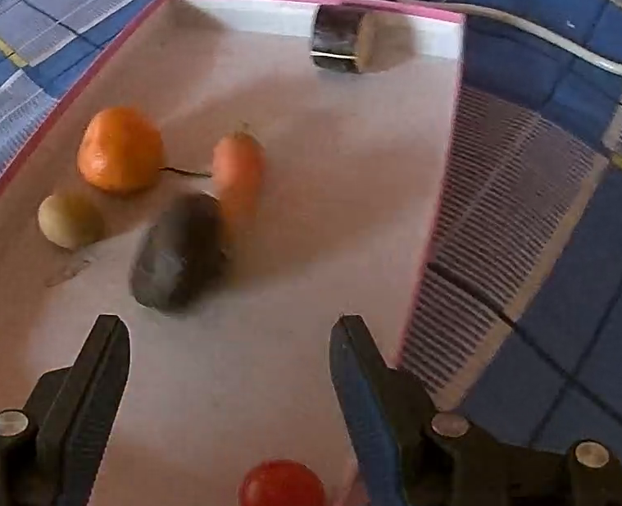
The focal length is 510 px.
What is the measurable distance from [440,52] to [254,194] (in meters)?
0.13

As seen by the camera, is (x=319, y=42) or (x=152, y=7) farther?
(x=152, y=7)

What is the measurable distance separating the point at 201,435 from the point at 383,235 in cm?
10.5

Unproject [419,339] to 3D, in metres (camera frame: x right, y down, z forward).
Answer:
(0.040, 0.032, 0.183)

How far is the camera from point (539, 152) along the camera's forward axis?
22.1 cm

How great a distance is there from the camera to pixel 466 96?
0.802 ft

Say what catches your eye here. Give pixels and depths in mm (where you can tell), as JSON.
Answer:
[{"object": "pink tray", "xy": [441, 145]}, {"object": "dark fruit", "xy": [180, 264], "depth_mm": 174}]

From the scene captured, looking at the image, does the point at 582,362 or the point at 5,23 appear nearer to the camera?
the point at 582,362

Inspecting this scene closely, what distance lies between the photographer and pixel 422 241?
6.75 inches

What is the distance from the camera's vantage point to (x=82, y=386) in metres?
0.09

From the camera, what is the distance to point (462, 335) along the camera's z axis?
181 mm

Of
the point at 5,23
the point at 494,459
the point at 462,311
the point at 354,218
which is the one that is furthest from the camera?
the point at 5,23

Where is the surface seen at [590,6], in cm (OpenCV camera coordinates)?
(20.2, -15.9, 28.1)

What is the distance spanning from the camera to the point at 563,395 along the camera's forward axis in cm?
17.0

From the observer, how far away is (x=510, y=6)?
0.930 feet

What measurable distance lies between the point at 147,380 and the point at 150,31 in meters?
0.21

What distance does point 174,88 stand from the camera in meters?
0.27

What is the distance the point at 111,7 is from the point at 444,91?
0.27 m
